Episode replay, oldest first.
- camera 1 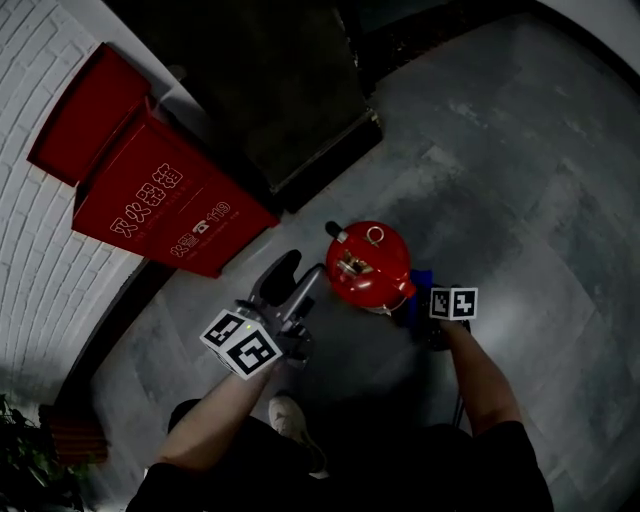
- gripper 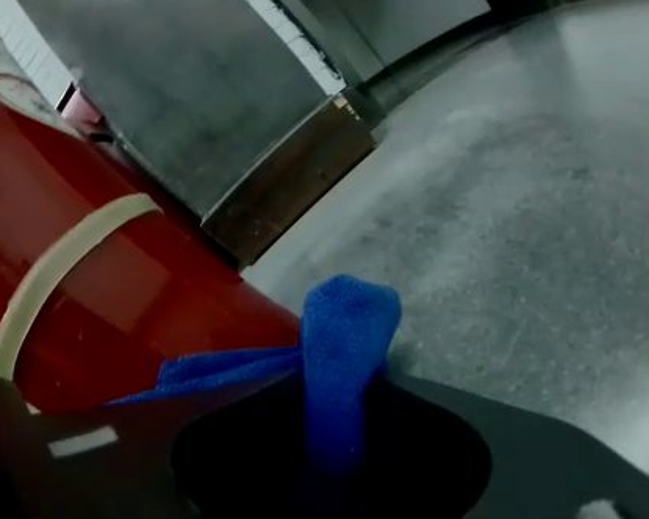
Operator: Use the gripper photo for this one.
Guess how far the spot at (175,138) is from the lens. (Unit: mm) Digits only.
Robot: 413
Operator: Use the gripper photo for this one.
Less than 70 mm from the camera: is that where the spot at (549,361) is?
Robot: nope
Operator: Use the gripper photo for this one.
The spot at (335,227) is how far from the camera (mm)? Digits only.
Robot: 368
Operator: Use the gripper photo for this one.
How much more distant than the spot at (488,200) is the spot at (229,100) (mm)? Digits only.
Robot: 228
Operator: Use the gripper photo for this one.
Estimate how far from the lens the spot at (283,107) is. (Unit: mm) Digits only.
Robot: 444
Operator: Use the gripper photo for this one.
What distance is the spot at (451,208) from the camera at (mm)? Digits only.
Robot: 214
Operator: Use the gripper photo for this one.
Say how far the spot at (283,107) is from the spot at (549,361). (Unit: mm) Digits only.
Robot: 555
